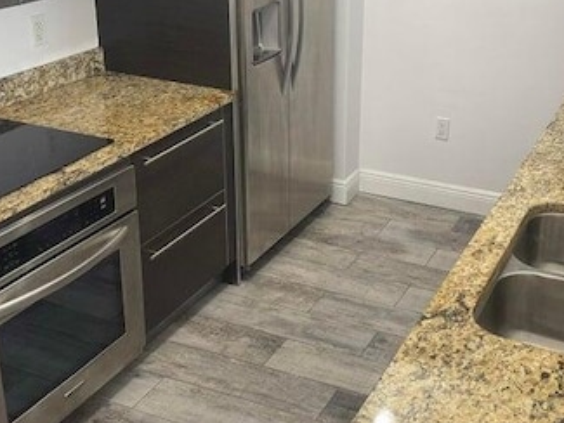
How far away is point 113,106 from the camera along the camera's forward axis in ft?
9.65

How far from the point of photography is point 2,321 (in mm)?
2245

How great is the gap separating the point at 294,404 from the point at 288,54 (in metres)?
1.42

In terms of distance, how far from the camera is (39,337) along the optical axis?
242 centimetres

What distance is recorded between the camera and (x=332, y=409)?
2761 millimetres

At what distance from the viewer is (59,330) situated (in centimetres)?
250

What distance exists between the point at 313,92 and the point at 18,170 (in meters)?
1.61

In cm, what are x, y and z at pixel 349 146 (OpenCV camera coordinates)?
(35, -33, 414)

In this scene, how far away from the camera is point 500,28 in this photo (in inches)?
142

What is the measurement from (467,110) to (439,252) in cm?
71

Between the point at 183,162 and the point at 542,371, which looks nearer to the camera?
the point at 542,371

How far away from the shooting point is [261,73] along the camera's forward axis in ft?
10.6

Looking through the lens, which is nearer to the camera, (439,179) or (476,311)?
(476,311)

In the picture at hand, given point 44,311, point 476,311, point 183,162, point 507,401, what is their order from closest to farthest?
point 507,401
point 476,311
point 44,311
point 183,162

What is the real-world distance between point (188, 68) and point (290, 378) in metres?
1.23

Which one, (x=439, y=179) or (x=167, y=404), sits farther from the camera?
(x=439, y=179)

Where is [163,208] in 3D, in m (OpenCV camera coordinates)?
(-0.40, -0.01, 2.86)

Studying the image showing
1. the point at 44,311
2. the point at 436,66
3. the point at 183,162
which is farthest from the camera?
the point at 436,66

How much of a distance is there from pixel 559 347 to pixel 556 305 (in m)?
0.10

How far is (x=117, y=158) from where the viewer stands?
2508 millimetres

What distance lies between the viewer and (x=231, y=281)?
351 cm

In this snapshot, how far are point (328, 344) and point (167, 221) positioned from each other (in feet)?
2.54

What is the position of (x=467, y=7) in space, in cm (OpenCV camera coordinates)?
(86, -94, 365)
